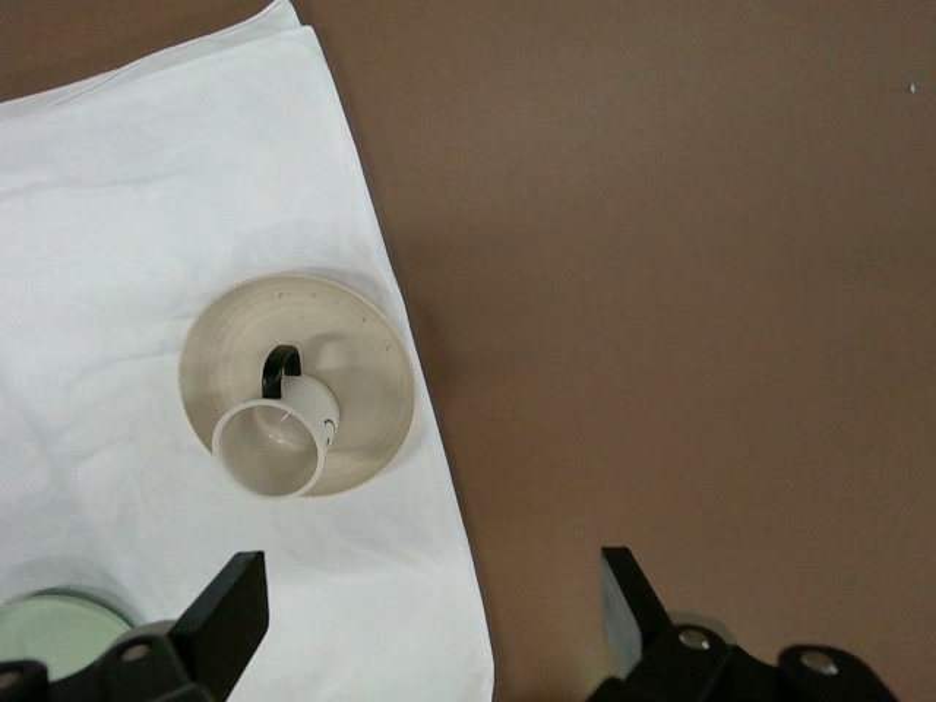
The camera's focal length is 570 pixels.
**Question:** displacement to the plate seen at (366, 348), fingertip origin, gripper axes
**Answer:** That's 86mm to the left, 20mm up and 382mm forward.

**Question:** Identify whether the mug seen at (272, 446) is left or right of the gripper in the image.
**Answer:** Left for the mug seen at (272, 446).

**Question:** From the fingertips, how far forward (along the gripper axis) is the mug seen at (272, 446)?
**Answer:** Estimated 397mm.

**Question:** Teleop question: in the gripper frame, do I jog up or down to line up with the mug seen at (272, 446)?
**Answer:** To aim directly at the mug seen at (272, 446), the end effector must shift, in its own frame, down.

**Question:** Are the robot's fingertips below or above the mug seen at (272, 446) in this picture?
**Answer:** The robot's fingertips appear below the mug seen at (272, 446) in the picture.

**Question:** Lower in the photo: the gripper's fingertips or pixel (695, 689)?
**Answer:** In the photo, pixel (695, 689) appears lower than the gripper's fingertips.

